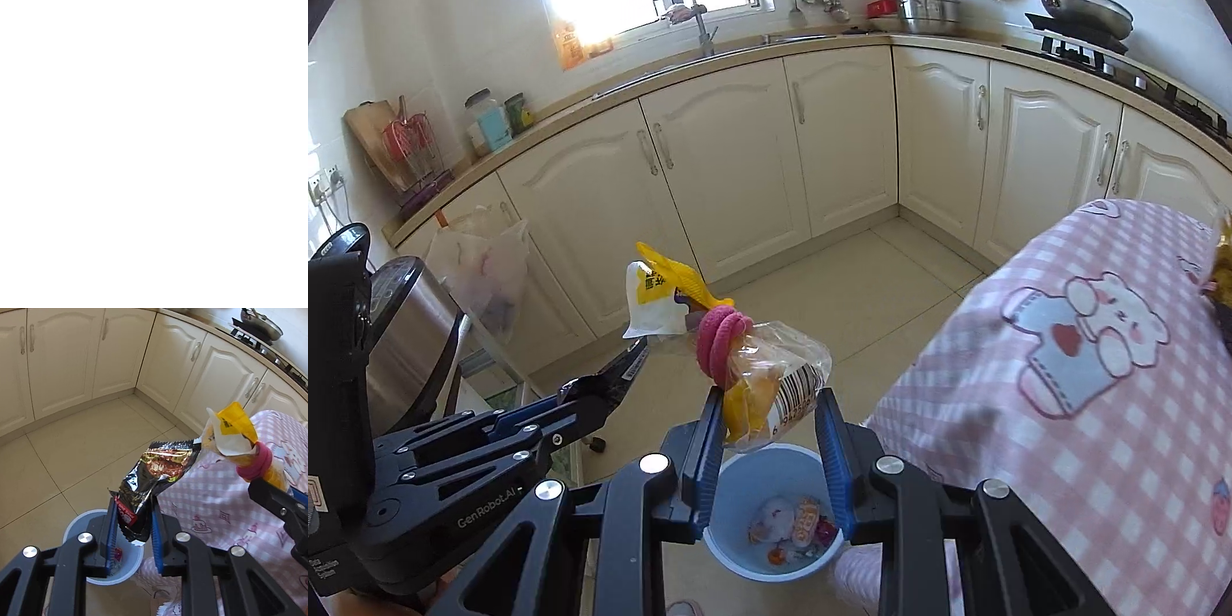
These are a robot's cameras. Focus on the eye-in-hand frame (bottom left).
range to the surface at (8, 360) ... 52.1 cm
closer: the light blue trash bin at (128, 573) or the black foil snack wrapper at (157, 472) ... the black foil snack wrapper
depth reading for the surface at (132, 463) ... 105.8 cm
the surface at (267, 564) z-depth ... 18.2 cm
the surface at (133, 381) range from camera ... 137.0 cm
